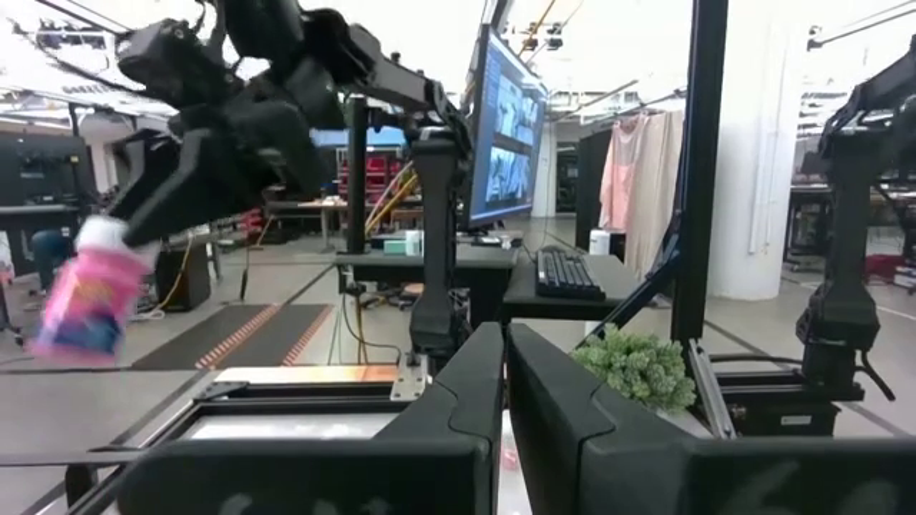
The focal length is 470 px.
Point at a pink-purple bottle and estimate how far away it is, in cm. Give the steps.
Pixel: (88, 299)
Endpoints: (67, 359), (124, 223)
Size in pixels = √((124 - 67)² + (359 - 223)²) = 147 px
Actual size ≈ 8.1 cm
Depth = focal length × actual size / size in pixels = 470 × 8.1 / 147 = 25.9 cm
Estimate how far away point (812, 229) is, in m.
4.224
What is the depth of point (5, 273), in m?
3.659
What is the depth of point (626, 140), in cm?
395.3
